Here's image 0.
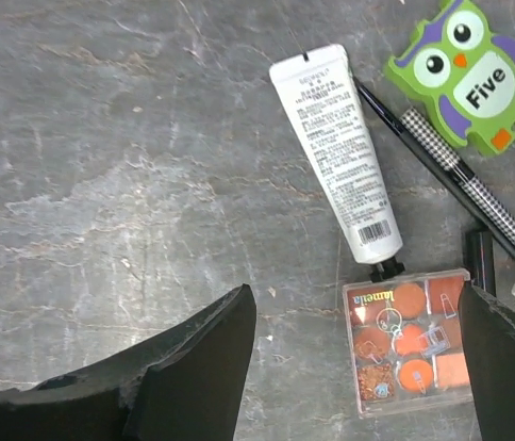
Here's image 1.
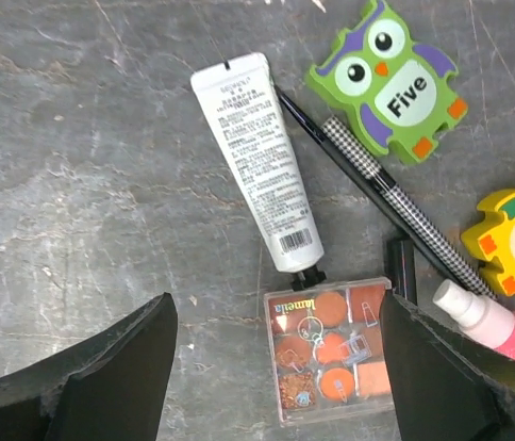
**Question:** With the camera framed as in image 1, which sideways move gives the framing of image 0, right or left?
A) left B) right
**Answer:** A) left

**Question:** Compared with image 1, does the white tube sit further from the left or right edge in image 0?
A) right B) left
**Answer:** B) left

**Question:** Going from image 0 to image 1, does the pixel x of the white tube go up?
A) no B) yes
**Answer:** A) no

